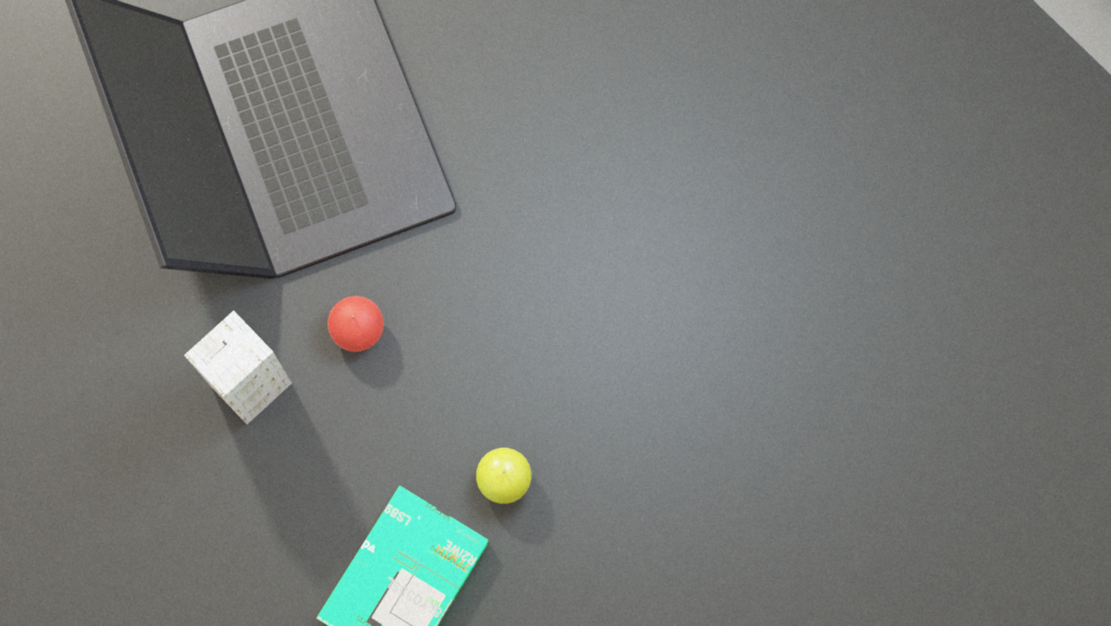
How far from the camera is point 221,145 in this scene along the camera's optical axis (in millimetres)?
2057

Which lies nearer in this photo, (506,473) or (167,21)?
(506,473)

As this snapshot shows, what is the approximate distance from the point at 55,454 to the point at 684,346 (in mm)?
769

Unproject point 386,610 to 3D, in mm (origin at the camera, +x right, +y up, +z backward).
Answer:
(-197, -345, -1936)

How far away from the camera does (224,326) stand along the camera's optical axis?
184.9cm

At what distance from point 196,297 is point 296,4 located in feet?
1.305

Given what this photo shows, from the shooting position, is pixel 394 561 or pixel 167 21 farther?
pixel 167 21

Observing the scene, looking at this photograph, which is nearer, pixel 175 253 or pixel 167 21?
pixel 175 253

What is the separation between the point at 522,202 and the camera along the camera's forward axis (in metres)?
2.085

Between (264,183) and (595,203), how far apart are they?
41.2cm

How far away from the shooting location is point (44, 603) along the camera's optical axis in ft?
6.396

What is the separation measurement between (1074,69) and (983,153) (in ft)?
0.560

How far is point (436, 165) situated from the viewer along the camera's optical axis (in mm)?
2079

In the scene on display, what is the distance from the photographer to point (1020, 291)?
2083 mm

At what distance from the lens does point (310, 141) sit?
2.079 metres

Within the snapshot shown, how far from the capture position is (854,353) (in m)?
2.056

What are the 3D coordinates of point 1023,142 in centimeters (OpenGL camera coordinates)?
(59.8, 21.7, -212.9)
